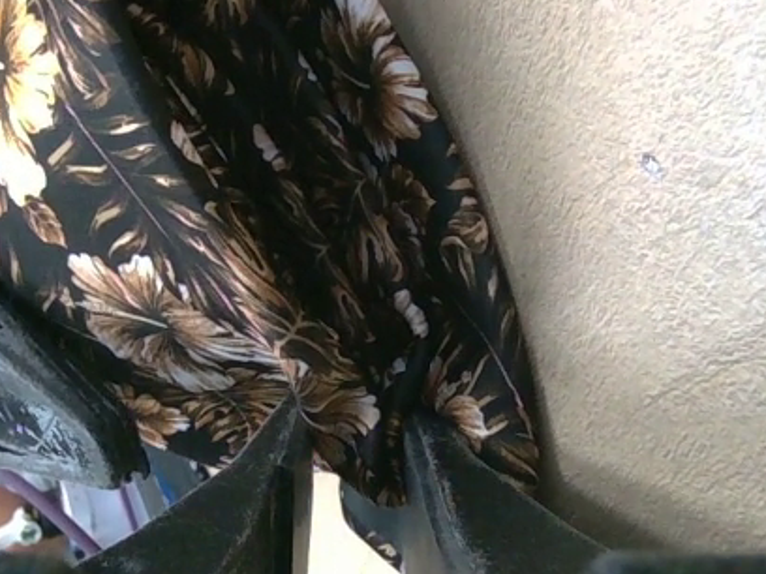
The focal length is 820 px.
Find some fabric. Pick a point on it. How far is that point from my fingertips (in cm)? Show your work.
Where the fingertips would meet: at (357, 408), depth ≈ 15.0 cm
Fabric: at (177, 151), depth ≈ 11.1 cm
Ahead = object depth − fingertip depth = 11.1 − 15.0 = -3.9 cm
Right of the fingertips ≈ -2.4 cm
Down from the fingertips ≈ -3.9 cm
Straight-line distance = √(ahead² + right² + down²) = √((-3.9)² + (-2.4)² + (-3.9)²) = 6.0 cm
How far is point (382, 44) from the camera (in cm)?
12.1
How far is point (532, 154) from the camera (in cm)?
10.7
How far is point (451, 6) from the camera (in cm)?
11.5
